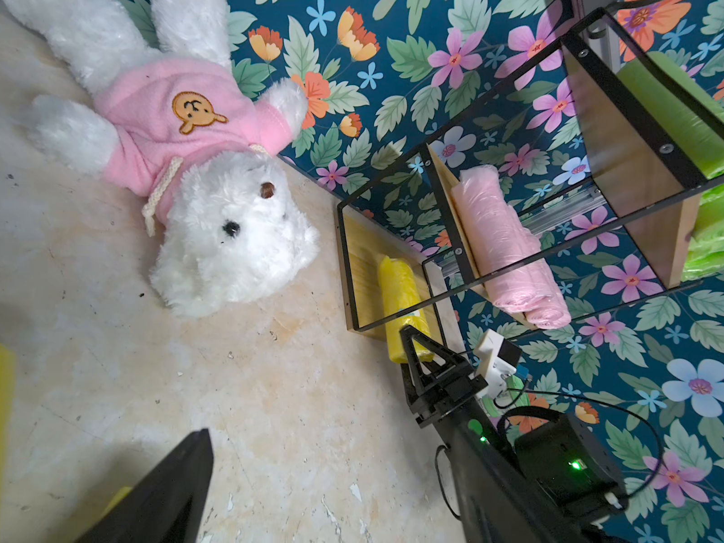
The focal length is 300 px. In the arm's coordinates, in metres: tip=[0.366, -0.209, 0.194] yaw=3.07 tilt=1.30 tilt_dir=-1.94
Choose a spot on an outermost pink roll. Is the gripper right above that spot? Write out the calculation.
Outermost pink roll: at (489, 219)
Where the gripper would land: (130, 496)
Error right in the picture ≈ 0.203 m
Error up in the picture ≈ 0.241 m
Picture right, in the arm's axes = (cos(yaw), sin(yaw)) = (cos(3.07), sin(3.07)) = (-0.997, 0.072)
Picture up, in the arm's axes = (-sin(yaw), cos(yaw)) = (-0.072, -0.997)
Move = error right × picture right + error up × picture up = 0.203 × (-0.997, 0.072) + 0.241 × (-0.072, -0.997) = (-0.220, -0.226) m
Target = tip + move = (0.366, -0.209) + (-0.220, -0.226) = (0.146, -0.435) m
Distance to move = √((-0.220)² + (-0.226)²) = 0.315 m
Lined up (within 0.02 m)? 0.315 ≥ 0.02, so no
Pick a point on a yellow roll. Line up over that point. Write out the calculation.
Yellow roll: at (396, 278)
Where the gripper would land: (130, 496)
Error right in the picture ≈ 0.230 m
Error up in the picture ≈ 0.259 m
Picture right, in the arm's axes = (cos(yaw), sin(yaw)) = (cos(3.07), sin(3.07)) = (-0.997, 0.072)
Picture up, in the arm's axes = (-sin(yaw), cos(yaw)) = (-0.072, -0.997)
Move = error right × picture right + error up × picture up = 0.230 × (-0.997, 0.072) + 0.259 × (-0.072, -0.997) = (-0.248, -0.242) m
Target = tip + move = (0.366, -0.209) + (-0.248, -0.242) = (0.118, -0.451) m
Distance to move = √((-0.248)² + (-0.242)²) = 0.347 m
Lined up before the move (within 0.02 m)? 0.347 ≥ 0.02, so no
